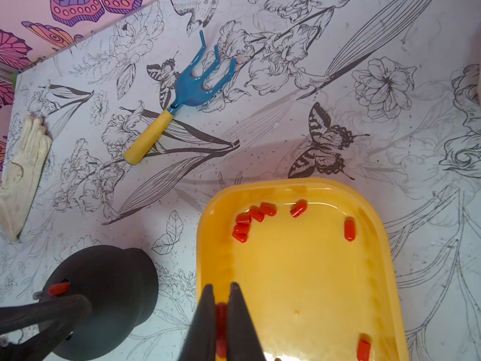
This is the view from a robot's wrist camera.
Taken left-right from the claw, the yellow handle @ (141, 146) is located 12.5 centimetres left.
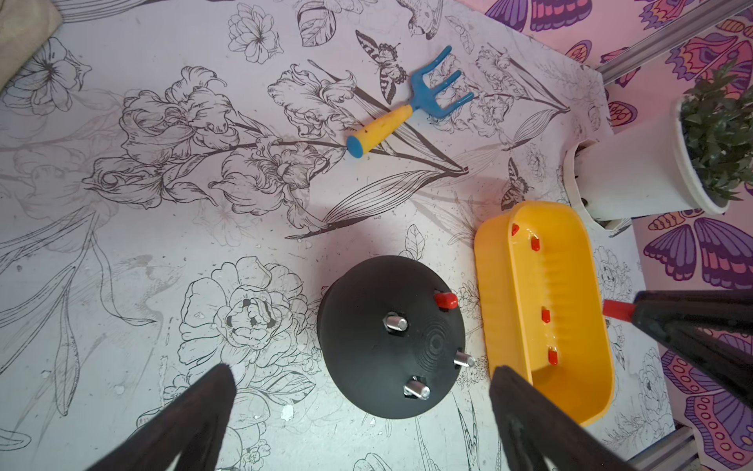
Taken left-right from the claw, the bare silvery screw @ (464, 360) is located 6.9 centimetres right.
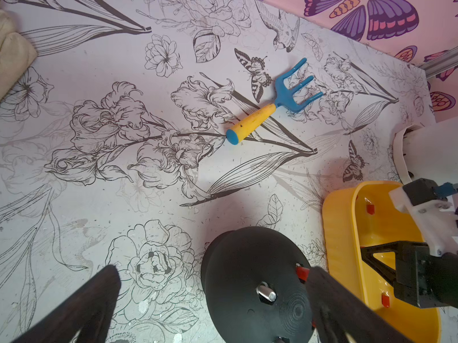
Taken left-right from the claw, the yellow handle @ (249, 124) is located 5.4 centimetres right.
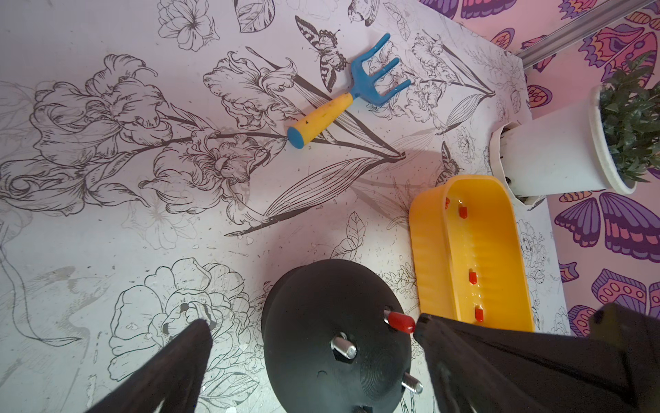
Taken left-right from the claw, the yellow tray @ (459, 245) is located 23.1 centimetres right.
